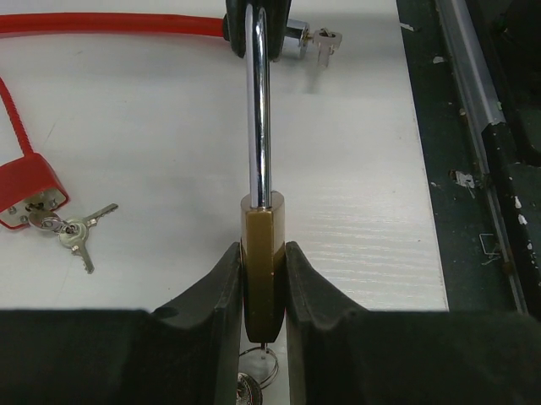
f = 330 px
The camera sees the spot at pixel (122, 225) at a depth of 7 inches.
From where the picture was taken, the spot at pixel (173, 229) is about 7 inches away.
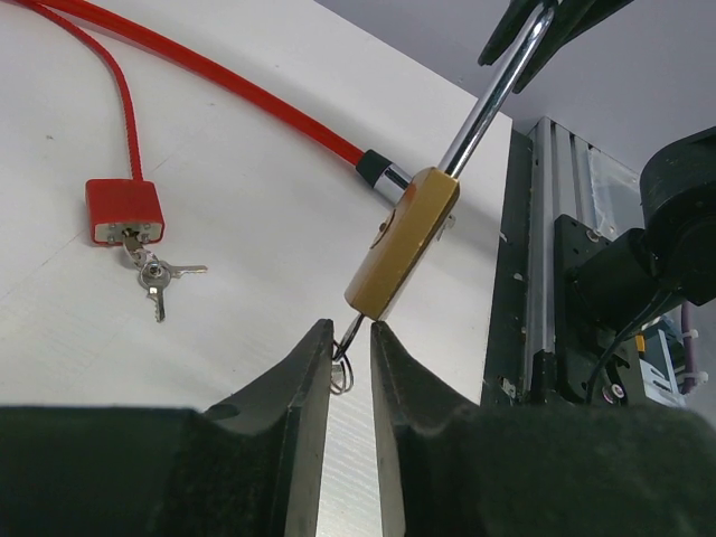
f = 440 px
The camera sees the spot at pixel (166, 87) at a depth of 12 inches.
From where the picture was taken, the spot at pixel (676, 370) is about 14 inches away.
